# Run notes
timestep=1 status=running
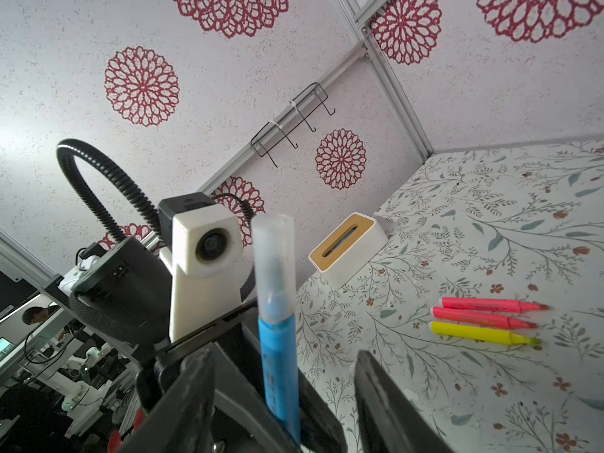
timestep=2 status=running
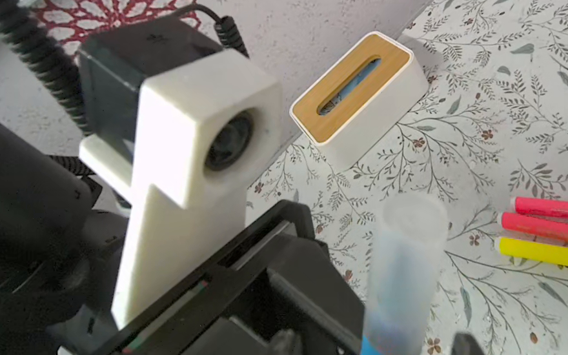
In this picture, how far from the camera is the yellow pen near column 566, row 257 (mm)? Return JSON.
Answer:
{"estimate_mm": 356}
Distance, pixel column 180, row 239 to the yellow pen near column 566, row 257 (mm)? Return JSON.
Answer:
{"estimate_mm": 353}
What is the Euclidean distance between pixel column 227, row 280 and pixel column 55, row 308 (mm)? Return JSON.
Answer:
{"estimate_mm": 71}
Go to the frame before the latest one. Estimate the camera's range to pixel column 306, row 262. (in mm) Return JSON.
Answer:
{"estimate_mm": 817}
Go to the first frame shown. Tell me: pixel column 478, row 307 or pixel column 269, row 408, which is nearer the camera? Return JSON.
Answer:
{"estimate": "pixel column 269, row 408"}
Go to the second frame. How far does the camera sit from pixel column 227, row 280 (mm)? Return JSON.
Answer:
{"estimate_mm": 161}
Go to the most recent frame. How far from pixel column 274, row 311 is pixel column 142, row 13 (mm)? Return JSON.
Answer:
{"estimate_mm": 548}
